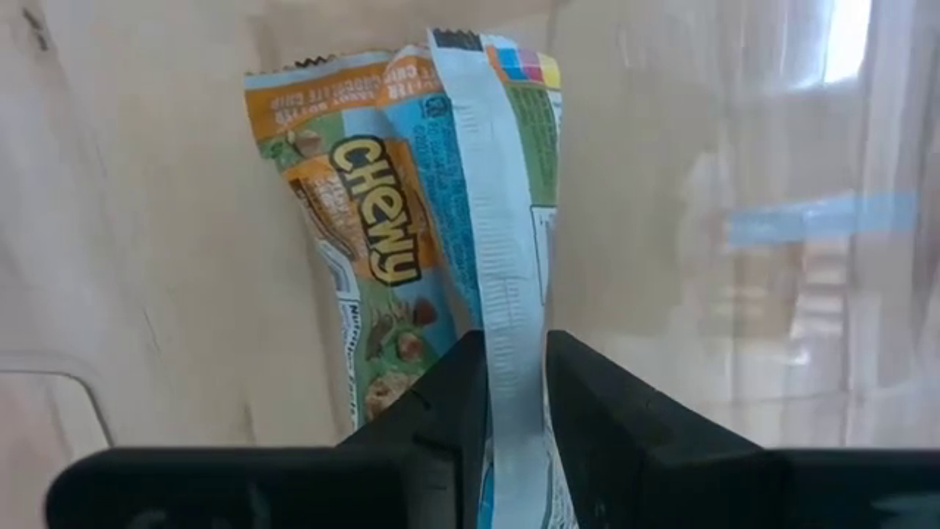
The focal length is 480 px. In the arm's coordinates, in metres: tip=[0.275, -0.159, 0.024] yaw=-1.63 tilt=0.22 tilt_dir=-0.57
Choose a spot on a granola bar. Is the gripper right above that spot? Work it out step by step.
Granola bar: at (426, 221)
Spot straight below the gripper: (515, 349)
Gap right in the picture ≈ -0.020 m
Gap up in the picture ≈ 0.029 m
Picture right, in the arm's axes = (cos(yaw), sin(yaw)) = (cos(-1.63), sin(-1.63)) = (-0.059, -0.998)
Picture up, in the arm's axes = (-sin(yaw), cos(yaw)) = (0.998, -0.059)
Move = gap right × picture right + gap up × picture up = -0.020 × (-0.059, -0.998) + 0.029 × (0.998, -0.059) = (0.030, 0.018) m
Target = tip + move = (0.275, -0.159) + (0.030, 0.018) = (0.305, -0.141) m
Distance to move = √(0.030² + 0.018²) = 0.035 m
Lined up (within 0.02 m)? 0.035 ≥ 0.02, so no
